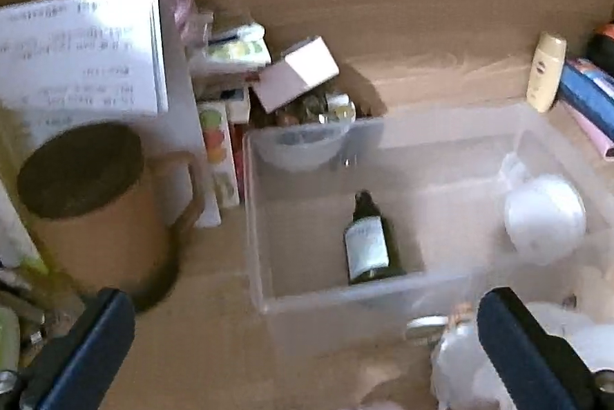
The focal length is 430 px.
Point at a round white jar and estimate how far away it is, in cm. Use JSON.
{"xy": [545, 217], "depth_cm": 26.4}
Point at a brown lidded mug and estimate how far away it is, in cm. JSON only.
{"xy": [93, 202], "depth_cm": 22.0}
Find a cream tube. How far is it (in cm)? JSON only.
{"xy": [547, 62], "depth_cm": 44.0}
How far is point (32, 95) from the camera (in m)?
0.22
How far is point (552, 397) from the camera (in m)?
0.06
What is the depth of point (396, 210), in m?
0.36
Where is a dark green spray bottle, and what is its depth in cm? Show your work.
Position in the image: (369, 240)
Opposite edges: (343, 240), (391, 231)
Size in the image = √((391 - 343)² + (240 - 231)²) = 49 px
Real size ≈ 3.4 cm
Depth = focal length × real size / size in the image = 430 × 3.4 / 49 = 29.8 cm
